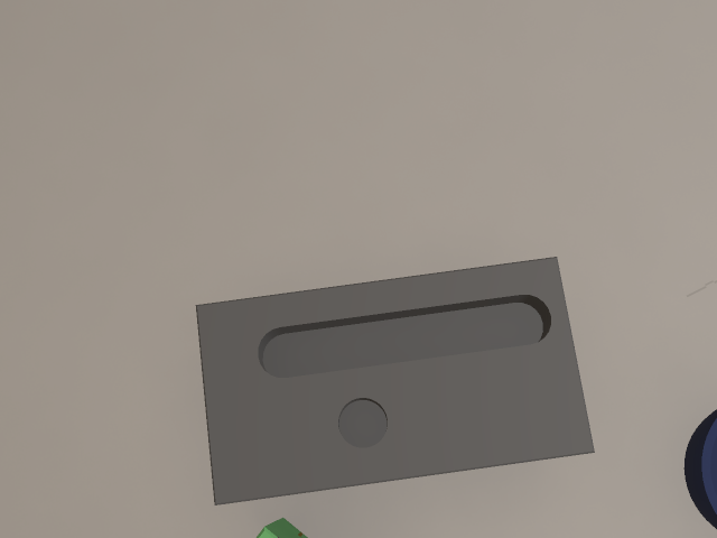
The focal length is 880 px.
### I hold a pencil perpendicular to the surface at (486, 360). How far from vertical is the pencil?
0 deg

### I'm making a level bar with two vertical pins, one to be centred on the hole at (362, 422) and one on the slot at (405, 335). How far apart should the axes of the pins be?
0.03 m

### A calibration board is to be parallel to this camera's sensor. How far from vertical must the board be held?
77 deg

